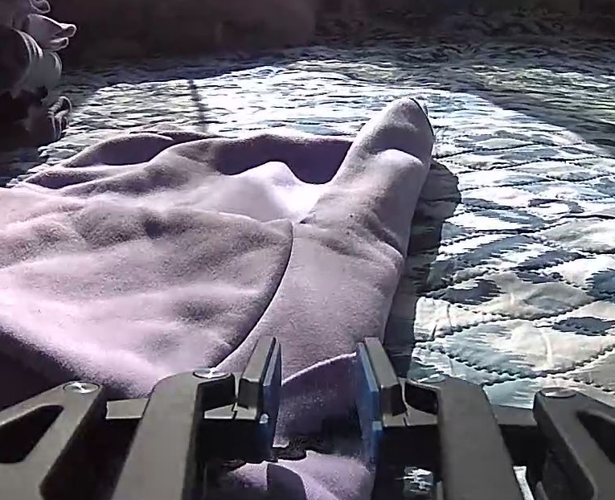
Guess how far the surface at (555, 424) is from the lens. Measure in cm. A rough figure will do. I'd estimate 8 centimetres.
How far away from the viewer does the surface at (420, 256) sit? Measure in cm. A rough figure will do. Somewhere near 32 centimetres.
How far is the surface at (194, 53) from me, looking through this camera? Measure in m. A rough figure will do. Looks like 1.30 metres.
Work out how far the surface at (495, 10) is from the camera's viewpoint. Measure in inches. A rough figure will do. That's 66 inches.
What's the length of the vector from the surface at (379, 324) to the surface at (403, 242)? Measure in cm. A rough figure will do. approx 9 centimetres
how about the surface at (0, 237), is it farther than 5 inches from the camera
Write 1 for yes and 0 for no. 1
